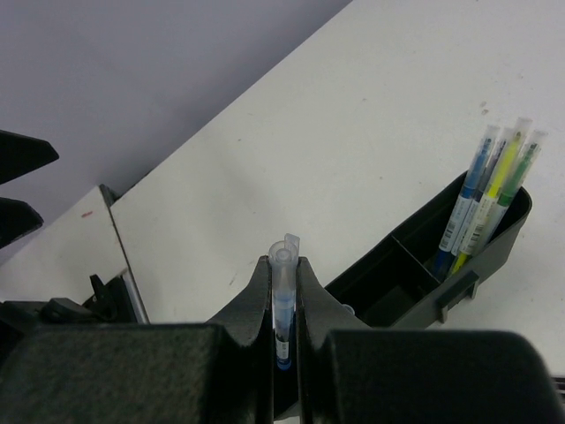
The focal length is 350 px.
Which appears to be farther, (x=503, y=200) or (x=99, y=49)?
(x=99, y=49)

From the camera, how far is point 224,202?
1.531 ft

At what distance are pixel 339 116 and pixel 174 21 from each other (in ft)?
0.867

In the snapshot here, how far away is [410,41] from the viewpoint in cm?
46.6

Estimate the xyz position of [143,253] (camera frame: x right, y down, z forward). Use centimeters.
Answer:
(-20.5, 5.0, 48.4)

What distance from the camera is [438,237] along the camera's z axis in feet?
0.943

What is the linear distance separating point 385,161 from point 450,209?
0.463 ft

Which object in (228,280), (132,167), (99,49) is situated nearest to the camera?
(228,280)

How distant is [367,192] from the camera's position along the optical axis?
1.279 ft

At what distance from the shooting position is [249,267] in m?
0.406

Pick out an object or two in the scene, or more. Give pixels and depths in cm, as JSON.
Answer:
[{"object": "blue pen", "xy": [283, 305], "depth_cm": 12.6}]

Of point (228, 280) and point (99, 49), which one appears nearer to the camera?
point (228, 280)

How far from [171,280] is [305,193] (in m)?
0.203

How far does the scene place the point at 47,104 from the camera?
45.9cm

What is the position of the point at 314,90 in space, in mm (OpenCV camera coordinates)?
(36, -181, 495)

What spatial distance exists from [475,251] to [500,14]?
349mm

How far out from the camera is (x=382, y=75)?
1.503 feet

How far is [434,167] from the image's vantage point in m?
0.371
